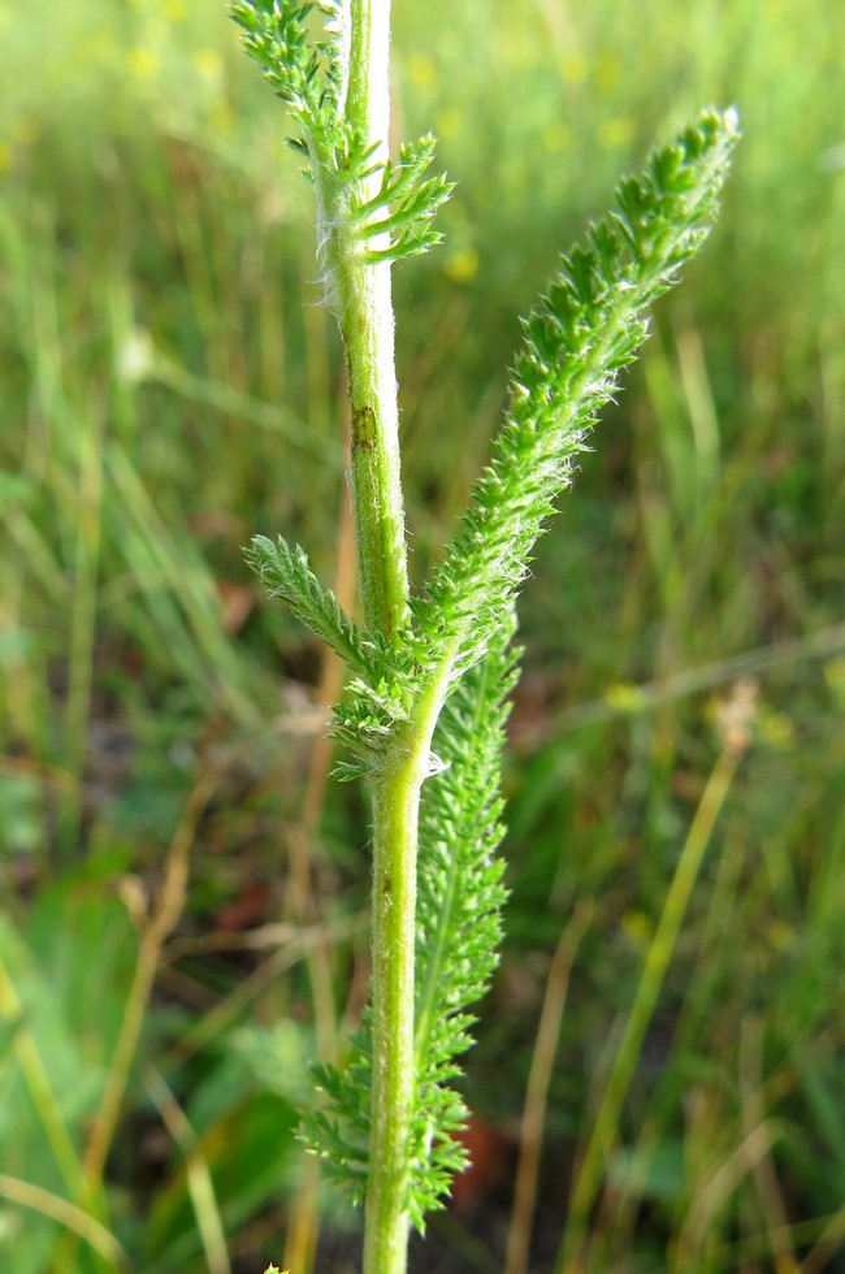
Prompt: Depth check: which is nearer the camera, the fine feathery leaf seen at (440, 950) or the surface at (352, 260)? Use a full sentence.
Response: Out of the fine feathery leaf seen at (440, 950) and the surface at (352, 260), closest to the camera is the surface at (352, 260).

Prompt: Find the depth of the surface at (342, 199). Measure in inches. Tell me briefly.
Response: The surface at (342, 199) sits 3.4 in from the camera.

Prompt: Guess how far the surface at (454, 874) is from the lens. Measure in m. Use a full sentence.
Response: From the viewpoint of this photo, the surface at (454, 874) is 0.108 m away.

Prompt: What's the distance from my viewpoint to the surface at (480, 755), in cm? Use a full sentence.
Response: The distance from the camera to the surface at (480, 755) is 10.6 cm.

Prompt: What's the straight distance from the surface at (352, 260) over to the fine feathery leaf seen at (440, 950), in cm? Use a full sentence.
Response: Going straight from the surface at (352, 260) to the fine feathery leaf seen at (440, 950) covers 4.9 cm.

